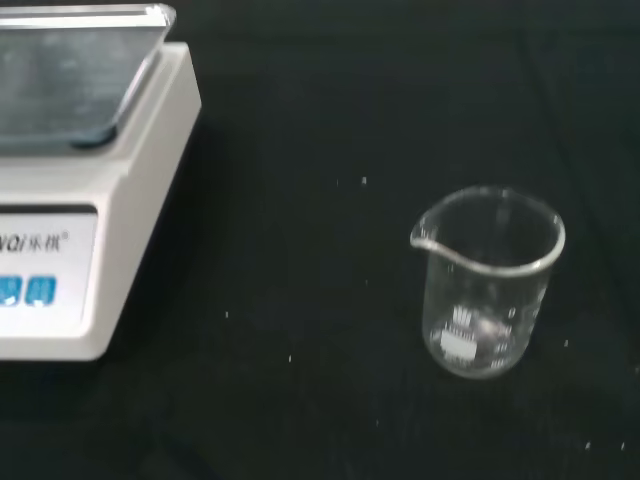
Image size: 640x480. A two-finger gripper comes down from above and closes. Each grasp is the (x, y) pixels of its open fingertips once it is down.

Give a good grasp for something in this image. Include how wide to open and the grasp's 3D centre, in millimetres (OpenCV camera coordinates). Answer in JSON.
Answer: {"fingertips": [[388, 253], [575, 295]], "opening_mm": 81, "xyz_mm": [68, 14, 269]}

